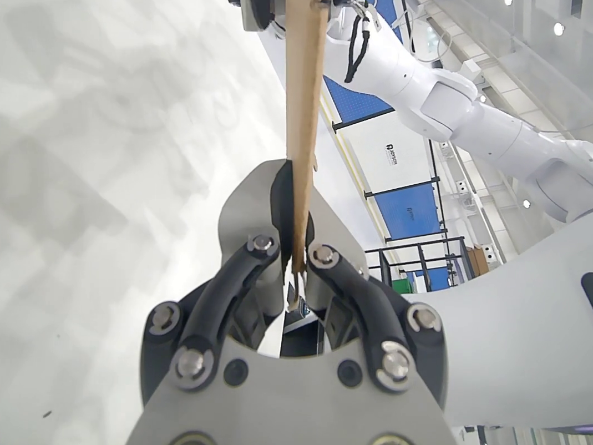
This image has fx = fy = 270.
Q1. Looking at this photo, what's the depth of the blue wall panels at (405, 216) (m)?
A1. 3.95

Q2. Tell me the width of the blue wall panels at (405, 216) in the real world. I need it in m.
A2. 0.77

